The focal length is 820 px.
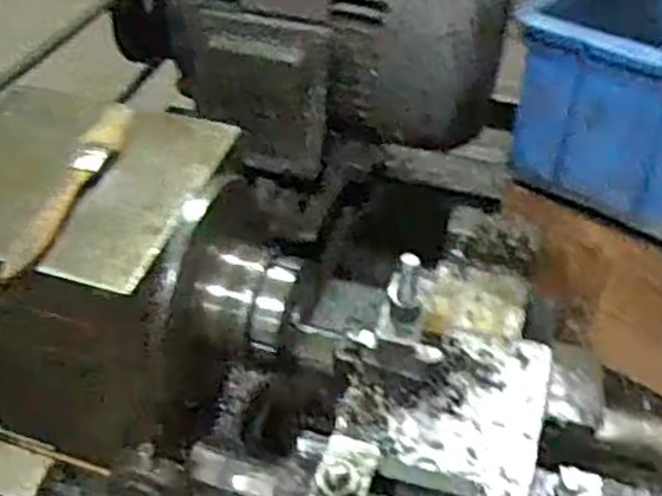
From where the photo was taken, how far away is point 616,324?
70.4 centimetres

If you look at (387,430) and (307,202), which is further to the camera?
(307,202)

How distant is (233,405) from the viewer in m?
0.596

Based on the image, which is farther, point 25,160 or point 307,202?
point 307,202

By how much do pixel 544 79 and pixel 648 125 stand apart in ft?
0.266

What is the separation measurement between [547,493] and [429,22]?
40.2 centimetres

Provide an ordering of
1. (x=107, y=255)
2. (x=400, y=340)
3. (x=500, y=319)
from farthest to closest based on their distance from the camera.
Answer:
1. (x=500, y=319)
2. (x=400, y=340)
3. (x=107, y=255)

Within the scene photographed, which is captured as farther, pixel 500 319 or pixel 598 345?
pixel 598 345

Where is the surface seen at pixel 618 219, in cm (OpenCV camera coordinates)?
(22.1, -2.2, 64.1)

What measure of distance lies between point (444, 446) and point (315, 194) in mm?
354

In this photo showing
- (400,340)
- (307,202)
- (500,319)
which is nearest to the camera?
(400,340)

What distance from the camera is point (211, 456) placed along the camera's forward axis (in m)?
0.551

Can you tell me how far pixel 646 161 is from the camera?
1.963 ft

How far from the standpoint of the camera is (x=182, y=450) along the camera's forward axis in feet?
1.795

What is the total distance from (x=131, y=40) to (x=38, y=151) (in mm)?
327

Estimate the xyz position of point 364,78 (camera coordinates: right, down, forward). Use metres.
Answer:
(0.030, -0.152, 0.733)

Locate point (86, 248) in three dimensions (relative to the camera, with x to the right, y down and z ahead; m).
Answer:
(-0.134, 0.000, 0.441)

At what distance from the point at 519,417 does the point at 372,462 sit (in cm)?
11.3

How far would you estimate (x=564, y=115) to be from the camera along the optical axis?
0.622 m

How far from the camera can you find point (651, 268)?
2.135 feet

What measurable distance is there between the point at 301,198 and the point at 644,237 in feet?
0.974

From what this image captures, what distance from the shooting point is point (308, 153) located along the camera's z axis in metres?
0.704

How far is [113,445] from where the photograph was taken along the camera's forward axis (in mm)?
547
